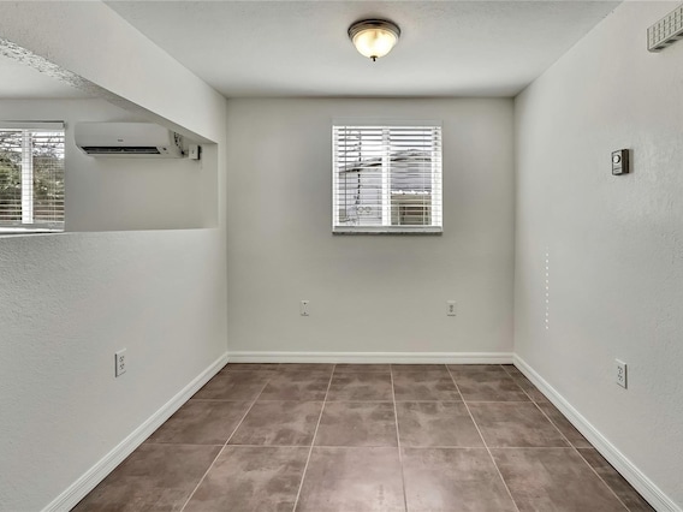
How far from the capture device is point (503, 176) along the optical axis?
3.55 metres

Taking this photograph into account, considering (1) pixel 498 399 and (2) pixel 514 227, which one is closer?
(1) pixel 498 399

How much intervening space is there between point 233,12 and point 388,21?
826mm

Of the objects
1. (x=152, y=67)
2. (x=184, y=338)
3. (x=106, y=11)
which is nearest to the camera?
(x=106, y=11)

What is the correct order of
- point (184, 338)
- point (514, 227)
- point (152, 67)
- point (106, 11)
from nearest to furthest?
point (106, 11) → point (152, 67) → point (184, 338) → point (514, 227)

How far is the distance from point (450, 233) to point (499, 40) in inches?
63.0

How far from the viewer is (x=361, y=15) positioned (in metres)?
2.11

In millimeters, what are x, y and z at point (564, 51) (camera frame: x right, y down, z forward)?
(1433, -1317, 2566)

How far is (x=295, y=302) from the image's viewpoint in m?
3.60

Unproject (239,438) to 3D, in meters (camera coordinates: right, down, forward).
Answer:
(-0.59, 1.06, 2.30)

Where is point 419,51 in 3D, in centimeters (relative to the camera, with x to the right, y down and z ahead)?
(49, -131, 254)

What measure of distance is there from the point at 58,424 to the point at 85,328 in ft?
1.35

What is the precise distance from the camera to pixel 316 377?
325 cm

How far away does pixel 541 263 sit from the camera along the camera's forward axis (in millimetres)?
3008

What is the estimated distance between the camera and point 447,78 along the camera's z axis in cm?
304

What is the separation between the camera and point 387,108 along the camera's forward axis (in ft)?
11.6

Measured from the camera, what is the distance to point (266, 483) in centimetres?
188

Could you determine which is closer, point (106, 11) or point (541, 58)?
point (106, 11)

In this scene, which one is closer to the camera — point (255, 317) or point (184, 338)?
point (184, 338)

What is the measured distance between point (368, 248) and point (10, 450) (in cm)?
270

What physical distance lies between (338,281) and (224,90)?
1892 mm

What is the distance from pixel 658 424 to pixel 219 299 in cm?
299

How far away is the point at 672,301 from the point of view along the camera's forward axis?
1.66 metres
